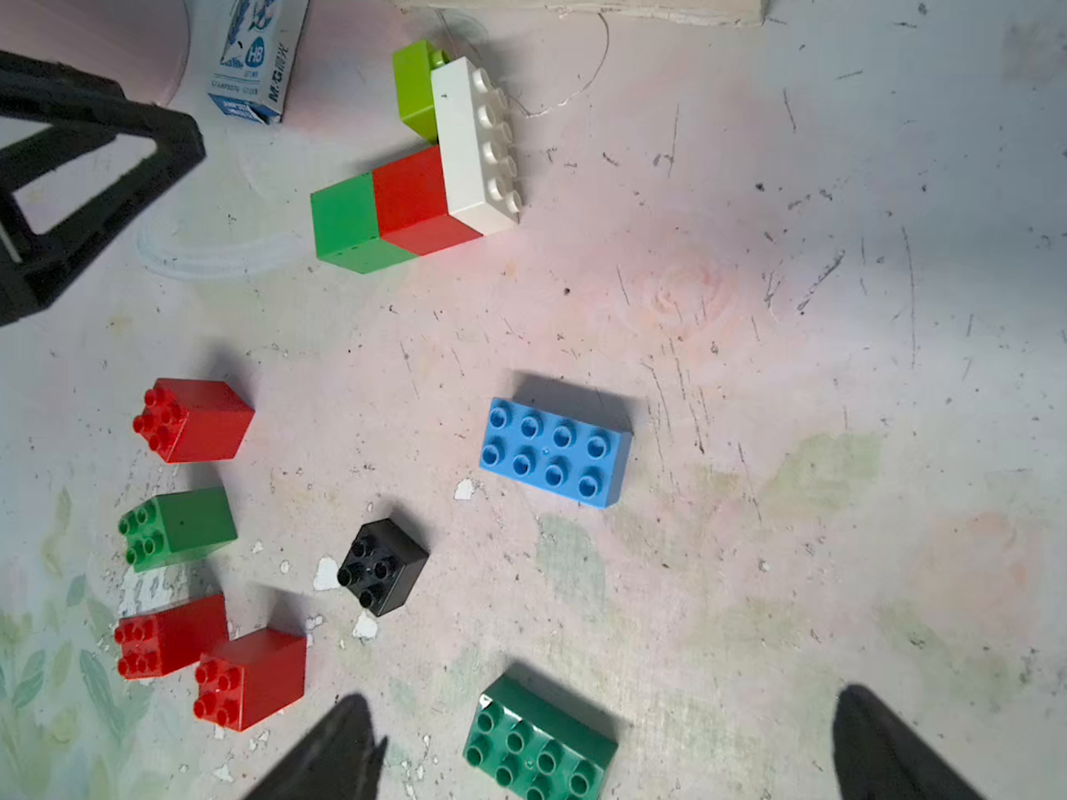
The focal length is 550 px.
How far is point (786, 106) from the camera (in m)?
0.237
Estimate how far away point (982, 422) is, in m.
0.209
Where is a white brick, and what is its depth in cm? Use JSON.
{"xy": [471, 103], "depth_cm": 25.6}
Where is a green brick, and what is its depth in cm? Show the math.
Position in the image: (531, 746)
Opposite edges: (476, 715), (600, 793)
Size in the image = √((600 - 476)² + (793 - 715)²) = 146 px
Real size ≈ 6.3 cm
Distance = focal length · real size / size in the image = 550 · 6.3 / 146 = 23.7 cm
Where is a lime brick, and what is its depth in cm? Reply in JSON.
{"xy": [417, 59], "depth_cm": 26.7}
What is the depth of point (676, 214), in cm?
25.2
